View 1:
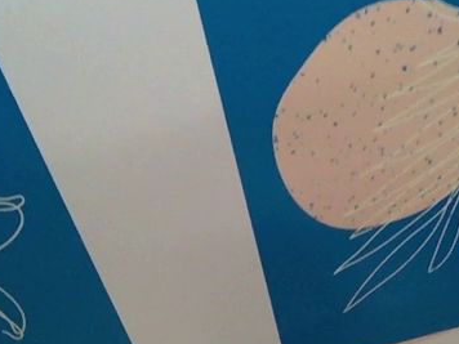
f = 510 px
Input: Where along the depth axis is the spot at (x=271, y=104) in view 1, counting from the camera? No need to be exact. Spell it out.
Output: thirteen inches
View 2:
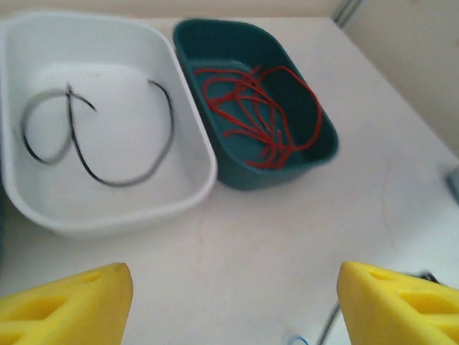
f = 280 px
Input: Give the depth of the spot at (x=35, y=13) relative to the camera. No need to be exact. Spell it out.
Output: eleven inches
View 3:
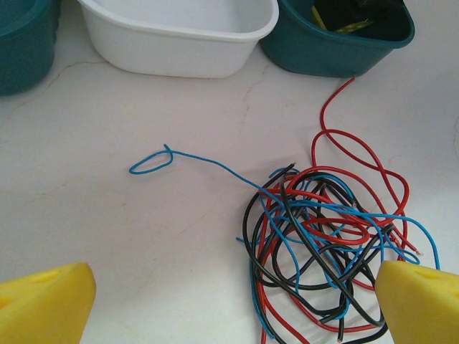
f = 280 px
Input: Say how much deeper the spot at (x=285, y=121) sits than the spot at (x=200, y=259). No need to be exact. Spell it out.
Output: three inches
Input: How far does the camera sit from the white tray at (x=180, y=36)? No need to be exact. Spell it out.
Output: eight inches
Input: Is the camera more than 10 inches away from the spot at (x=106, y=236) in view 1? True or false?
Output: true
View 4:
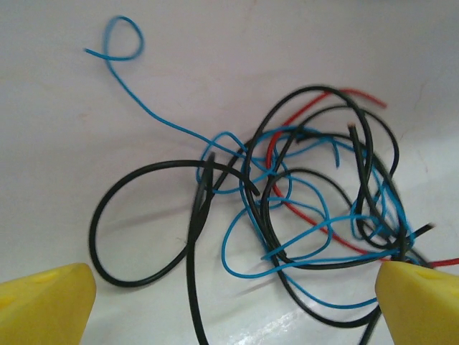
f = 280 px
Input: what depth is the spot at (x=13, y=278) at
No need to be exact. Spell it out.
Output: five inches
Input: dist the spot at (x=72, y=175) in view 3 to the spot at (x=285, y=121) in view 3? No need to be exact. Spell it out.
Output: eight inches
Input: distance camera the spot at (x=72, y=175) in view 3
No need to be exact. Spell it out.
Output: eight inches
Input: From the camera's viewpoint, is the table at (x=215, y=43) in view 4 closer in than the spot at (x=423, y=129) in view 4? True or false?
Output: true
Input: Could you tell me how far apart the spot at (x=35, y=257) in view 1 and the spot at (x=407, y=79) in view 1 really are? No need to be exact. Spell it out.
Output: twelve inches
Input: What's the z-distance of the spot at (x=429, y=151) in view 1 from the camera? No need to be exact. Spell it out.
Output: fifteen inches
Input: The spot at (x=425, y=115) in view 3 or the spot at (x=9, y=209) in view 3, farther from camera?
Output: the spot at (x=425, y=115) in view 3
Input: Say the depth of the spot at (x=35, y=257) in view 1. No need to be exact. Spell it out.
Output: fifteen inches
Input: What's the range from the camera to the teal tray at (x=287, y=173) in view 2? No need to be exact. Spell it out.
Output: twelve inches
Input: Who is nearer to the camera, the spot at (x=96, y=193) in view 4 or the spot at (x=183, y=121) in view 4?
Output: the spot at (x=96, y=193) in view 4
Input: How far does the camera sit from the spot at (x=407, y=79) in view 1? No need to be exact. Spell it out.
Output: thirteen inches
